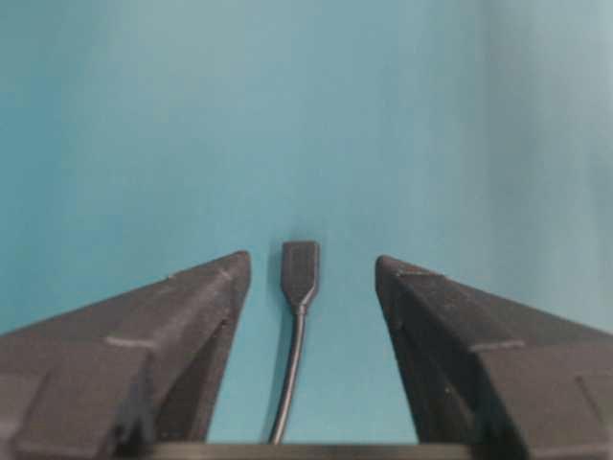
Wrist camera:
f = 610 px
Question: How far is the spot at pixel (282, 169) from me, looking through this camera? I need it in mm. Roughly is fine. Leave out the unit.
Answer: 296

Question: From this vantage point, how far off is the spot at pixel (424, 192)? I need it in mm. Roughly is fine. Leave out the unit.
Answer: 292

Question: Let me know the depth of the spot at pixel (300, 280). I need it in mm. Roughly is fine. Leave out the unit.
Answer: 272

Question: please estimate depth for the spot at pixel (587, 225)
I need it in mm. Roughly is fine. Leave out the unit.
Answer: 285

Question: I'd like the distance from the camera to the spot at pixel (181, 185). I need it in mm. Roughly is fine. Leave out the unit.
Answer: 293

